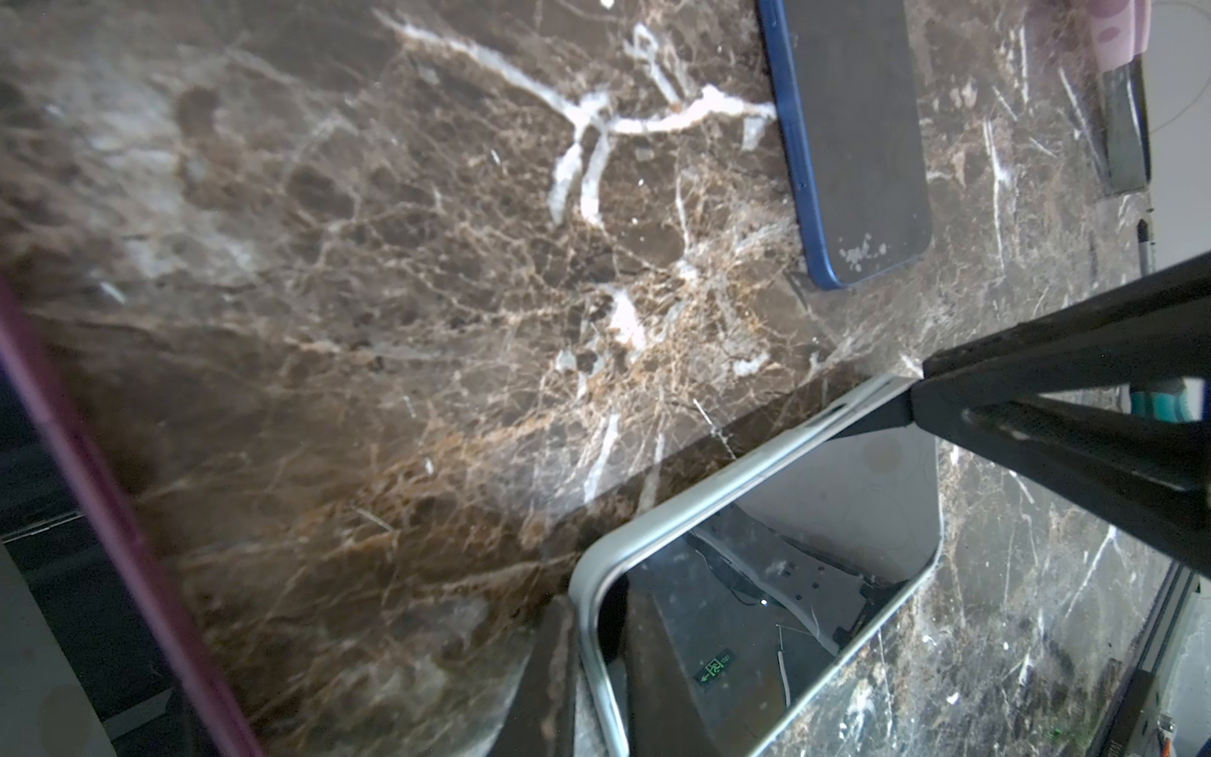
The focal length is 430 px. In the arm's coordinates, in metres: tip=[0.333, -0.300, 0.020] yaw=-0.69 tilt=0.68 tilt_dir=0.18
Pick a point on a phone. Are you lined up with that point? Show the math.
Phone: at (733, 595)
Spot straight below the gripper: (596, 624)
Gap right in the picture ~ 0.044 m
Gap up in the picture ~ -0.004 m
Picture right, in the arm's axes = (cos(yaw), sin(yaw)) = (cos(-0.69), sin(-0.69)) = (0.771, -0.637)
Picture up, in the arm's axes = (-sin(yaw), cos(yaw)) = (0.637, 0.771)
Move = gap right * picture right + gap up * picture up = 0.044 * (0.771, -0.637) + (-0.004) * (0.637, 0.771) = (0.031, -0.031) m
Goal = tip + move = (0.333, -0.300) + (0.031, -0.031) = (0.364, -0.331) m
Distance to move = sqrt(0.031**2 + (-0.031)**2) = 0.044 m
Lined up (within 0.02 m)? 0.044 >= 0.02, so no
